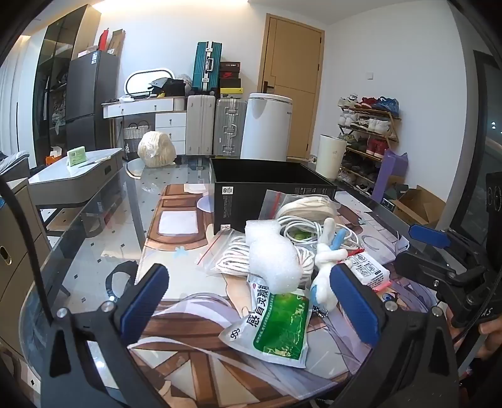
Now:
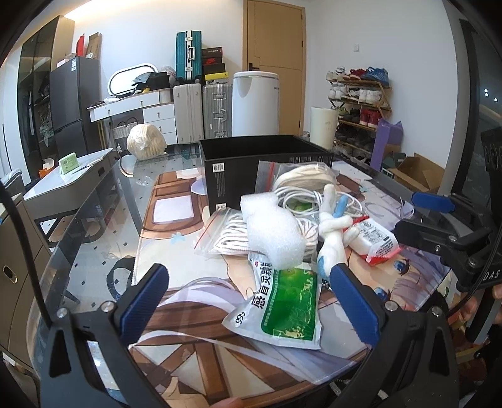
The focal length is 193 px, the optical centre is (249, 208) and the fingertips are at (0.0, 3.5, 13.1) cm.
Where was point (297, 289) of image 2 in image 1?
[289, 312]
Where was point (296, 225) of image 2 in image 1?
[295, 255]
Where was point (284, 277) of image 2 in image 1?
[278, 301]
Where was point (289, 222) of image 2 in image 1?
[288, 251]
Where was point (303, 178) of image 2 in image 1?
[306, 209]
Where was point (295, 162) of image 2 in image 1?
[300, 193]
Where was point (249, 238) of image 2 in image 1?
[250, 262]
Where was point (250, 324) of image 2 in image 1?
[244, 340]
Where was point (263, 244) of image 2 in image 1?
[262, 269]
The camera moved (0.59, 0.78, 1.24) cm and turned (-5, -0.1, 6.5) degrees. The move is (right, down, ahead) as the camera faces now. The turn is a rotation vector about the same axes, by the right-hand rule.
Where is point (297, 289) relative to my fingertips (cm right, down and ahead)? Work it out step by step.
Same point in image 1: (289, 312)
Lens distortion: too large to triangulate
Depth by eye: about 13.9 cm
Right of the camera: about 3.7 cm
Down from the camera: about 6.4 cm
Offset = (right, down, depth) - fingertips = (3.7, 6.4, 13.9) - (0.0, 3.5, 13.1) = (3.7, 2.9, 0.8) cm
Between the fingers? no
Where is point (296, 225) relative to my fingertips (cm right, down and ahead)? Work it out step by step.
Same point in image 1: (295, 255)
Lens distortion: small
With the camera's turn undone = (295, 255) rotated by (5, 0.1, -6.5) degrees = (299, 232)
Shift in y = 232 - 225 = 7 px, too small to triangulate
Depth by eye: about 14.3 cm
Right of the camera = (x - centre x) * depth / focal length = (296 - 249) * 14.3 / 193 = 3.5 cm
Down from the camera = (y - centre y) * depth / focal length = (225 - 208) * 14.3 / 193 = 1.3 cm
Offset = (right, down, depth) - fingertips = (3.5, 1.3, 14.3) - (0.0, 3.5, 13.1) = (3.5, -2.2, 1.2) cm
Between the fingers? no
